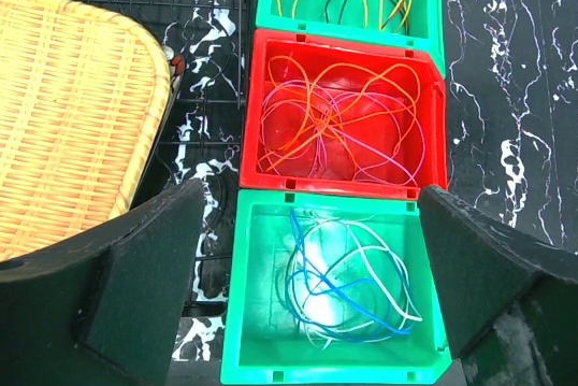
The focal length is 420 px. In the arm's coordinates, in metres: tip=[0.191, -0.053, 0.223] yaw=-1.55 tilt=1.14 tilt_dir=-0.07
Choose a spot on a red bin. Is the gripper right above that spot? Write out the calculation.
Red bin: pixel (433, 134)
Where the gripper would land: (265, 224)
Offset right in the image ≈ 0.137 m
Offset up in the image ≈ 0.076 m
Image right, in the arm's axes = (cos(yaw), sin(yaw)) = (cos(-1.55), sin(-1.55)) = (0.021, -1.000)
Image up, in the arm's axes = (-sin(yaw), cos(yaw)) = (1.000, 0.021)
Move = offset right * image right + offset up * image up = 0.137 * (0.021, -1.000) + 0.076 * (1.000, 0.021) = (0.079, -0.135) m
New position = tip + move = (0.191, -0.053) + (0.079, -0.135) = (0.270, -0.188) m
Distance to move = sqrt(0.079^2 + (-0.135)^2) = 0.156 m
Lined up (within 0.02 m)? 0.156 >= 0.02, so no
